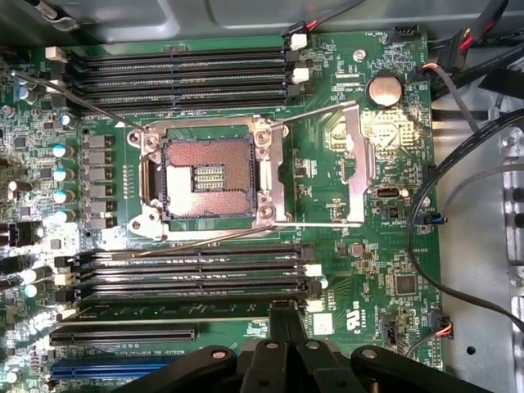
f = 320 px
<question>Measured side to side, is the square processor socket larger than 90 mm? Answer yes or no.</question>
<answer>No</answer>
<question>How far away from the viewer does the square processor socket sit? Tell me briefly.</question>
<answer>Approximately 205 mm.</answer>
